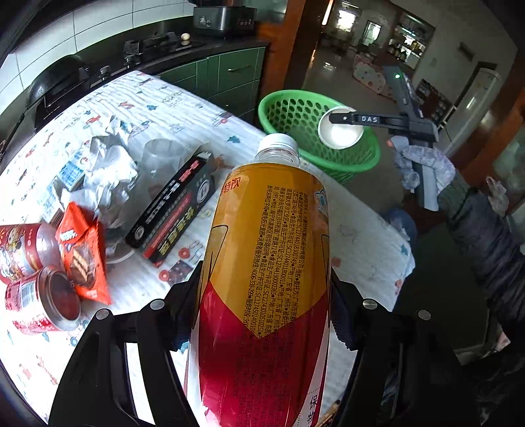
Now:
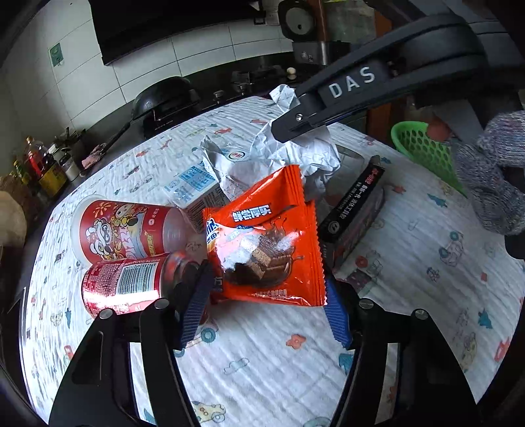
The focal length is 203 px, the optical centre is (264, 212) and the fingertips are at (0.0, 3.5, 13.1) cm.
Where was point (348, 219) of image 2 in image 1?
[153, 223]
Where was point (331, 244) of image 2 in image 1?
[137, 249]
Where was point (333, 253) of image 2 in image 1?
[143, 254]
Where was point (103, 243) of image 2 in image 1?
[7, 268]
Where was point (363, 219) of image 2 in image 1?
[176, 217]
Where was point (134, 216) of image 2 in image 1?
[18, 240]
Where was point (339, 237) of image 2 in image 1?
[143, 242]
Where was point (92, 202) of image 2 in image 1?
out of view
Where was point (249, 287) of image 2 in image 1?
[84, 288]
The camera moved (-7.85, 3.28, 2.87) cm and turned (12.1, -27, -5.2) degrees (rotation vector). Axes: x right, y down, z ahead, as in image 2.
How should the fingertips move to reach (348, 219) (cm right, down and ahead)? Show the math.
In image 1: (153, 223)
Lens distortion: too large to triangulate
Depth: about 13.9 cm
Right of the camera: about 6.1 cm
Down from the camera: about 0.5 cm
Offset = (right, down, depth) - fingertips = (6.1, 0.5, 13.9) - (0.0, 3.5, 13.1) = (6.1, -3.0, 0.8) cm
Between the fingers? no
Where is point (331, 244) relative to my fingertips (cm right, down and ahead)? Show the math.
In image 1: (137, 249)
Lens distortion: too large to triangulate
Depth: about 12.9 cm
Right of the camera: about 4.5 cm
Down from the camera: about 2.1 cm
Offset = (right, down, depth) - fingertips = (4.5, 2.1, 12.9) - (0.0, 3.5, 13.1) = (4.5, -1.4, -0.2) cm
Between the fingers? maybe
